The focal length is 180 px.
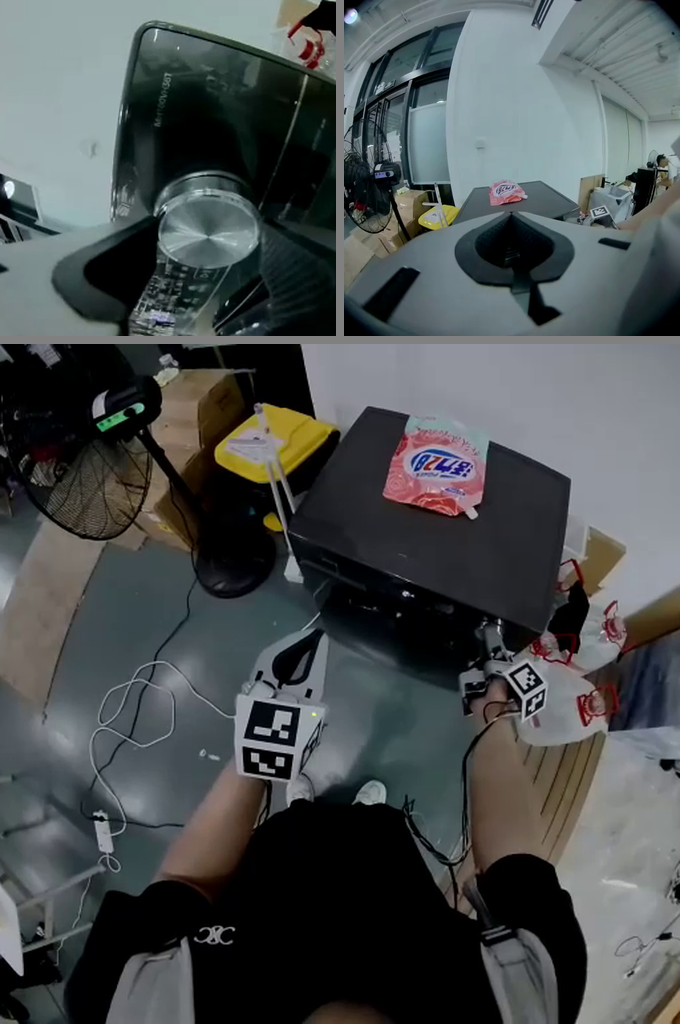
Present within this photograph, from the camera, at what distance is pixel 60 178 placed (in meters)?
1.117

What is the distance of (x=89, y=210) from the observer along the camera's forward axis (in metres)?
1.706

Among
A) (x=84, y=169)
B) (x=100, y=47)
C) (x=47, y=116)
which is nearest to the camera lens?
(x=100, y=47)

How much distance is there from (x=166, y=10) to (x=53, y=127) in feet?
2.683

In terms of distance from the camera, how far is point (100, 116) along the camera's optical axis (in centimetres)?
88.7

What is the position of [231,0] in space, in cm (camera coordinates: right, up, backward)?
(23.7, 70.2, -54.1)

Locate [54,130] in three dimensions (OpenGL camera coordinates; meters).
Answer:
(-0.627, 0.177, -0.955)

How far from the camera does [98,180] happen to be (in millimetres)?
1095

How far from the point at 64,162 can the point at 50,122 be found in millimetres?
241

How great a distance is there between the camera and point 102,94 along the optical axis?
2.716 feet

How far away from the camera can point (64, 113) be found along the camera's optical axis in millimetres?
897

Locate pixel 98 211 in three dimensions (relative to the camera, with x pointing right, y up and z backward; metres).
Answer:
(-0.635, -0.397, -1.702)

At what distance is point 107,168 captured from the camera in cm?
104.7

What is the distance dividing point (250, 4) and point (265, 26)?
0.401ft

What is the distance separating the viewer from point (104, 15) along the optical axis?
0.636 meters

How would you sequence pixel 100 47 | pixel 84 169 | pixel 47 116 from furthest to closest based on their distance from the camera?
pixel 84 169, pixel 47 116, pixel 100 47

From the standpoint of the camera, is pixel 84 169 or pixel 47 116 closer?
pixel 47 116

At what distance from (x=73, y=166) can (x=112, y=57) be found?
2.106 feet

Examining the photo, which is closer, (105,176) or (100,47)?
(100,47)

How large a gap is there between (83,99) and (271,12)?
0.969 meters

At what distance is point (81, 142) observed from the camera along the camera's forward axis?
97.7 cm

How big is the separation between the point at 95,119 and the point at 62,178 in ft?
1.529
